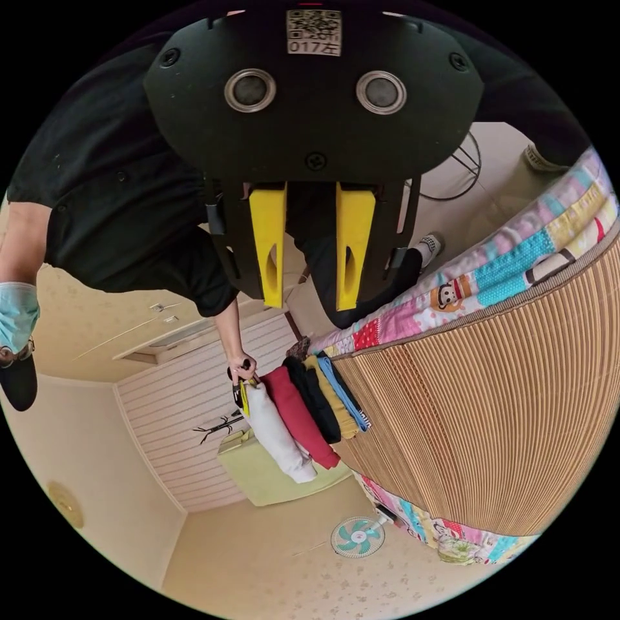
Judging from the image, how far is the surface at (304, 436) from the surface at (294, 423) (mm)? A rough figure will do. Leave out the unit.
64

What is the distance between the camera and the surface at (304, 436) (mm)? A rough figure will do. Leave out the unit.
608

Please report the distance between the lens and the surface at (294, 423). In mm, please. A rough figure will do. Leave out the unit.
635

